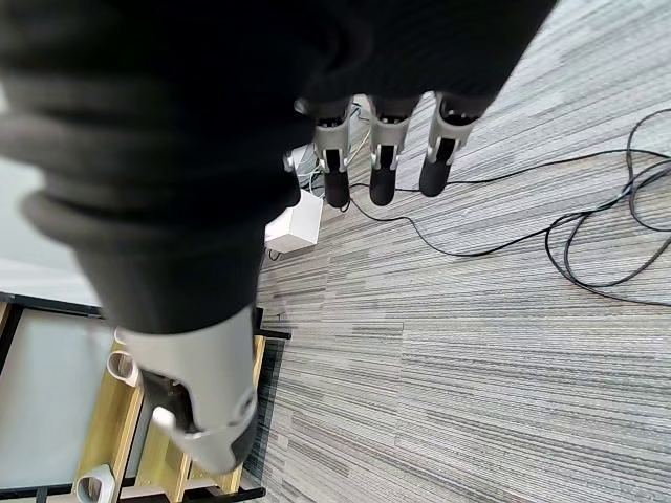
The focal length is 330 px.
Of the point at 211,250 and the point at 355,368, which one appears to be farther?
the point at 355,368

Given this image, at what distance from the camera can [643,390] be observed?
18.58 inches

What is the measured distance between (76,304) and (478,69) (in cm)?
103.6

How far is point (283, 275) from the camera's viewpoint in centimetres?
132.9

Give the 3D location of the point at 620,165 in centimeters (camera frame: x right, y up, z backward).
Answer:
(51.0, 17.6, -56.0)

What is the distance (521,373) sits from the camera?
603 millimetres

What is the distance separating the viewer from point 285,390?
44.60 inches

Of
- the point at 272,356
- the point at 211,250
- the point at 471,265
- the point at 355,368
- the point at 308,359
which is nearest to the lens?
the point at 211,250

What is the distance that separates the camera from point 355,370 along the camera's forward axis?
35.97 inches

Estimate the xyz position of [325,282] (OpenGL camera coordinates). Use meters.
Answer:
(0.020, -0.048, -1.109)

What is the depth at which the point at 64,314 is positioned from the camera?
1047 mm

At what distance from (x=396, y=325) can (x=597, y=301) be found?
0.41m

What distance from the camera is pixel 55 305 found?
0.83m

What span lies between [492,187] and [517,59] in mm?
758

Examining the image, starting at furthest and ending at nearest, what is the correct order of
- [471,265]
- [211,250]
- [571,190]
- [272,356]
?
1. [272,356]
2. [471,265]
3. [571,190]
4. [211,250]

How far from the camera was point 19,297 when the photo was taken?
0.79m

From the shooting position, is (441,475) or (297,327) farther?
(297,327)

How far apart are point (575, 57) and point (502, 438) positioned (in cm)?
75.2

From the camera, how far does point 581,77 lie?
2.090 feet

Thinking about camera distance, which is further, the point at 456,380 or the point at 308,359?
the point at 308,359

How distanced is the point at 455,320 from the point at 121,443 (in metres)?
0.96

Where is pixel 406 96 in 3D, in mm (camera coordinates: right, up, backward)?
(20, 40, -78)

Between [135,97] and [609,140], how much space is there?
0.78 metres
